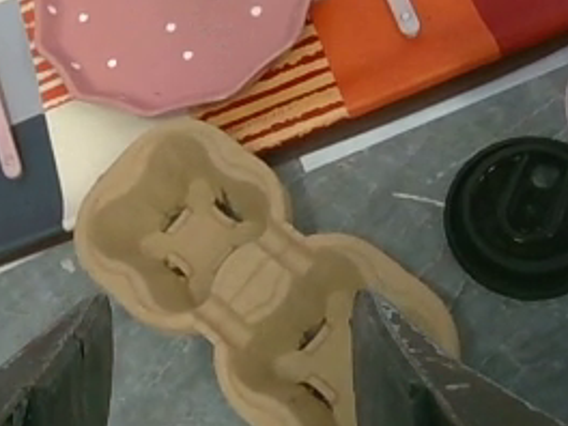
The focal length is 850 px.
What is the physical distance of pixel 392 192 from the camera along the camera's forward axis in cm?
48.1

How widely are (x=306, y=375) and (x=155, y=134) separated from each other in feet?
0.504

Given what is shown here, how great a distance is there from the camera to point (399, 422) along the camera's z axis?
106 millimetres

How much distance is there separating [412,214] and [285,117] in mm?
94

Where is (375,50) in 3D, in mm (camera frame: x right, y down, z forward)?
(54, -97, 506)

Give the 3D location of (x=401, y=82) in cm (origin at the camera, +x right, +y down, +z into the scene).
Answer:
(6.7, -7.5, 49.2)

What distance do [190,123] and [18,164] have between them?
14.3 centimetres

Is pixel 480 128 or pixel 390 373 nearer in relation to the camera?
pixel 390 373

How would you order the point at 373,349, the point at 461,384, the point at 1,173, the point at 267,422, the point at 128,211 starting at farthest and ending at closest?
the point at 1,173 > the point at 128,211 > the point at 267,422 > the point at 373,349 > the point at 461,384

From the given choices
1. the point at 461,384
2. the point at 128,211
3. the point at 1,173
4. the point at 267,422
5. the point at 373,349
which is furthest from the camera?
the point at 1,173

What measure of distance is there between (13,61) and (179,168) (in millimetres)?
175

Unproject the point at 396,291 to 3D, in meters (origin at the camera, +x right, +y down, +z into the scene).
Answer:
(0.053, 0.037, 0.407)

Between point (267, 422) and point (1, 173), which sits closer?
point (267, 422)

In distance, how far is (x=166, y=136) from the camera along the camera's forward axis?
0.461 m

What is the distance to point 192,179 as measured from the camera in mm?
479

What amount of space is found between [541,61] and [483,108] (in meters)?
0.043

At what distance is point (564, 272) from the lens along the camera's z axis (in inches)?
17.13

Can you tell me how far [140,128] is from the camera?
527 millimetres

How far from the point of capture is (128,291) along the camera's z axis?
437 mm

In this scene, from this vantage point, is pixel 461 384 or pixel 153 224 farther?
pixel 153 224

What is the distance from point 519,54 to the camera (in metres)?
0.490

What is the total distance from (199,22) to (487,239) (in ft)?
0.745

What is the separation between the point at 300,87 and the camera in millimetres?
508
